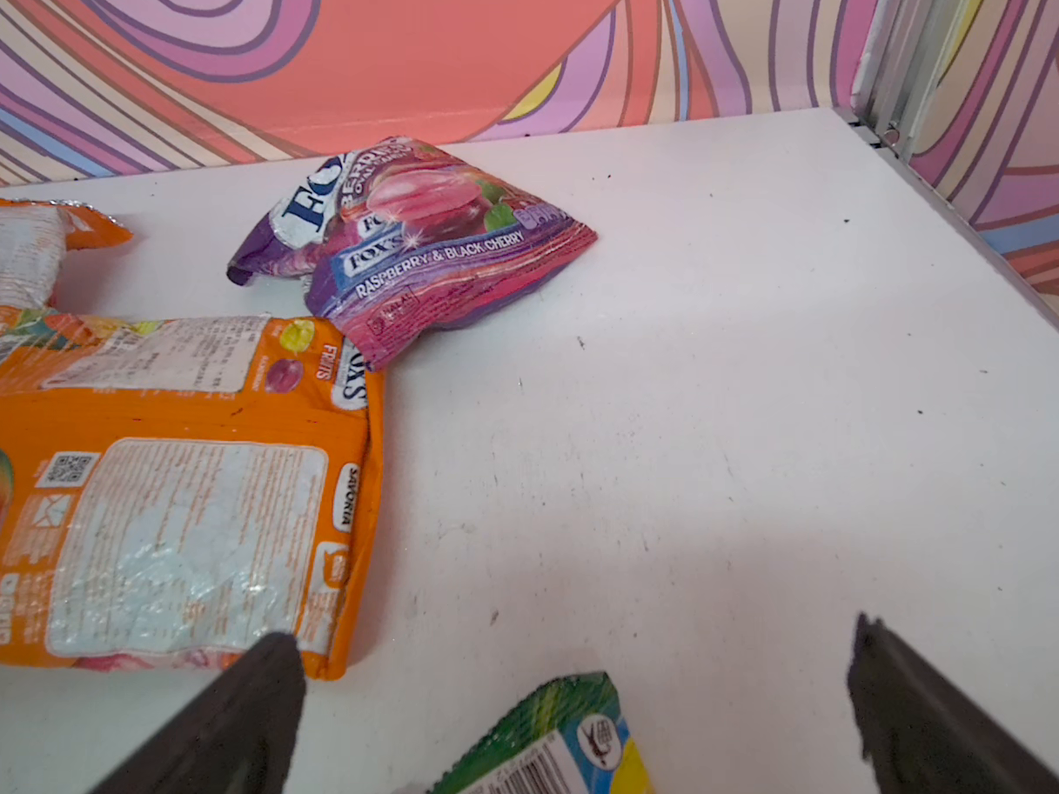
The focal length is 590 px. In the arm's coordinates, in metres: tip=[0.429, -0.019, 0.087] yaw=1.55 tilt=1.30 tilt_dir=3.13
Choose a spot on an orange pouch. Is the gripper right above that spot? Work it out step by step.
Orange pouch: at (127, 510)
Spot straight below the gripper: (569, 768)
Offset right in the picture ~ -0.124 m
Offset up in the picture ~ 0.054 m
Picture right, in the arm's axes = (cos(yaw), sin(yaw)) = (cos(1.55), sin(1.55)) = (0.021, 1.000)
Picture up, in the arm's axes = (-sin(yaw), cos(yaw)) = (-1.000, 0.021)
Move = offset right * picture right + offset up * picture up = -0.124 * (0.021, 1.000) + 0.054 * (-1.000, 0.021) = (-0.057, -0.123) m
Goal = tip + move = (0.429, -0.019) + (-0.057, -0.123) = (0.372, -0.142) m
Length of the move = sqrt((-0.057)**2 + (-0.123)**2) = 0.136 m
Lined up (within 0.02 m)? 0.136 >= 0.02, so no
